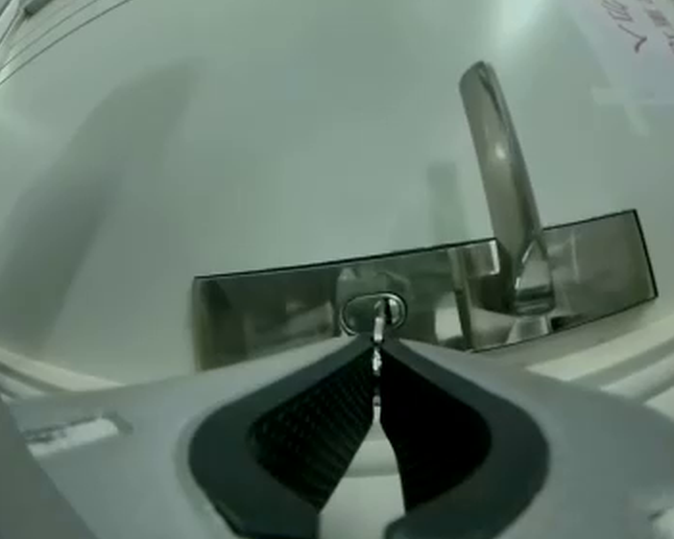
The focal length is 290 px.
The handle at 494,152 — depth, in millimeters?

117 millimeters

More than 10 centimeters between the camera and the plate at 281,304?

yep

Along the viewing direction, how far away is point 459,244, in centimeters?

17.6 centimeters

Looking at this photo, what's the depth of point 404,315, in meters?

0.174 meters

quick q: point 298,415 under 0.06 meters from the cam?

nope

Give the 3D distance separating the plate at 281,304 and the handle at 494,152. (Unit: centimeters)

15.3 centimeters

